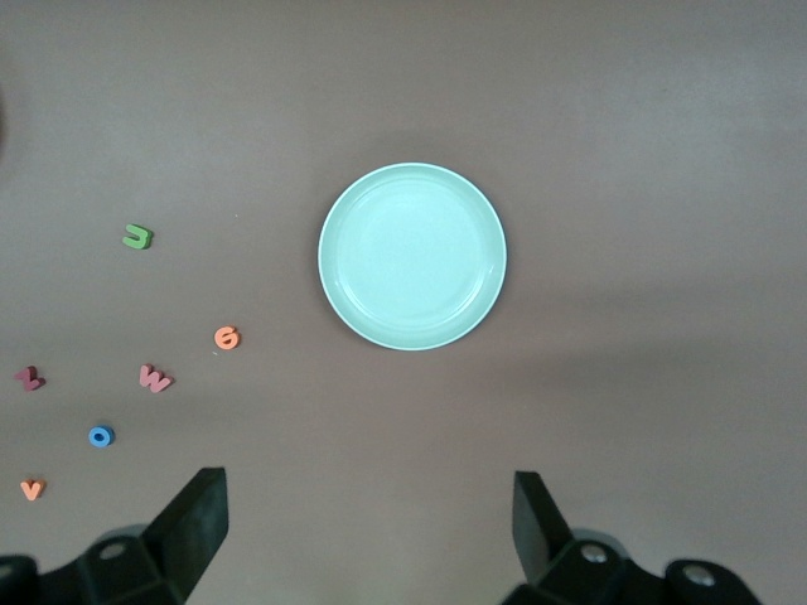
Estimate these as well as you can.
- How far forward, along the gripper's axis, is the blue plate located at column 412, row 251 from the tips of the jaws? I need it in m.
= 0.381
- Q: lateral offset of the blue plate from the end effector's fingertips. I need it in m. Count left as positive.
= -0.021
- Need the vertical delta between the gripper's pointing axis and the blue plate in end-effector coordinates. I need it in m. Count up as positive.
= +0.074
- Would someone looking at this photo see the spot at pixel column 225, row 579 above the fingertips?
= no
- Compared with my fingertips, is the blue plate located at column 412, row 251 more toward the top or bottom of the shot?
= top
